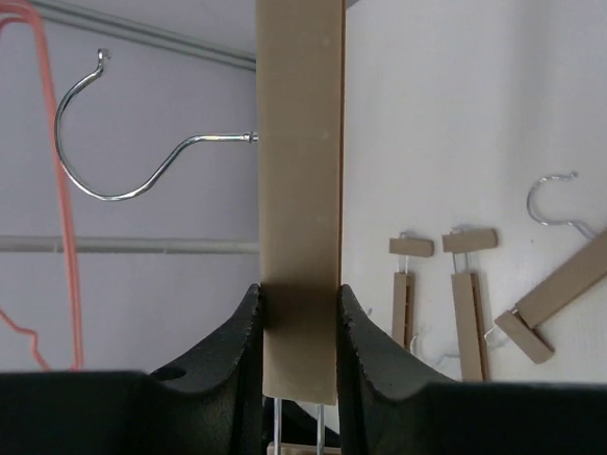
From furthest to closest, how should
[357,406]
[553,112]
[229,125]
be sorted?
[229,125]
[553,112]
[357,406]

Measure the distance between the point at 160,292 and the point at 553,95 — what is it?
29.50 inches

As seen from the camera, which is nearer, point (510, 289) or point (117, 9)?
point (510, 289)

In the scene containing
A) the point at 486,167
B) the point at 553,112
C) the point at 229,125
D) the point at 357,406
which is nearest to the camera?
the point at 357,406

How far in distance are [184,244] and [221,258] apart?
0.301 meters

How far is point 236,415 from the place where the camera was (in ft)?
0.240

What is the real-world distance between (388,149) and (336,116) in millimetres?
470

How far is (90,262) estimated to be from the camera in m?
0.773

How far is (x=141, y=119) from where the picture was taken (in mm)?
822

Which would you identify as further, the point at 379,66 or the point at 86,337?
the point at 86,337

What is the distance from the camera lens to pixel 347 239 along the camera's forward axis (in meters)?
0.646

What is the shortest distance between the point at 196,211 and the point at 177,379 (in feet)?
2.754

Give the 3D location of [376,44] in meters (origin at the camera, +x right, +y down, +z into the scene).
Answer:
(0.108, -0.271, 0.602)

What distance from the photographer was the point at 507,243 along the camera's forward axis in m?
0.417

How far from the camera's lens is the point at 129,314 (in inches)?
31.86

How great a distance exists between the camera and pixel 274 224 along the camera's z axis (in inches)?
5.22

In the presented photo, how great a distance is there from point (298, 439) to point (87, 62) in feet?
2.471

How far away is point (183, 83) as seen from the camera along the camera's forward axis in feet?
2.839

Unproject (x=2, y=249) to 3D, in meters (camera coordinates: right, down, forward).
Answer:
(-0.355, 0.026, 0.485)

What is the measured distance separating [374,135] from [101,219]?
536 millimetres

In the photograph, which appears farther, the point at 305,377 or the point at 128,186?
the point at 128,186

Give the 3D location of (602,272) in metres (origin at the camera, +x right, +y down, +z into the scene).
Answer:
(0.251, 0.038, 0.331)

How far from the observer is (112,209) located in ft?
2.606
